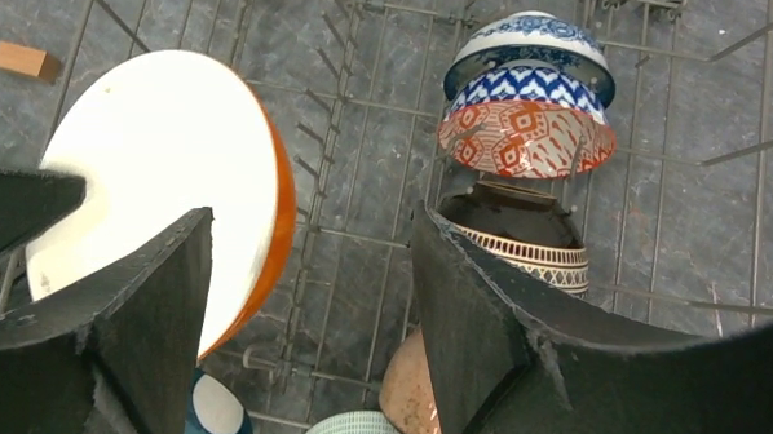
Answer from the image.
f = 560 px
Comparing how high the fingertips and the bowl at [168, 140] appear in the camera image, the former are lower.
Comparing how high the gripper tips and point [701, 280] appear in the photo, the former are higher.
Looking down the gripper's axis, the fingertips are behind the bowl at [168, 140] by 7.0 centimeters.
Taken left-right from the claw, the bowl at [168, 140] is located 6.0 centimeters left.
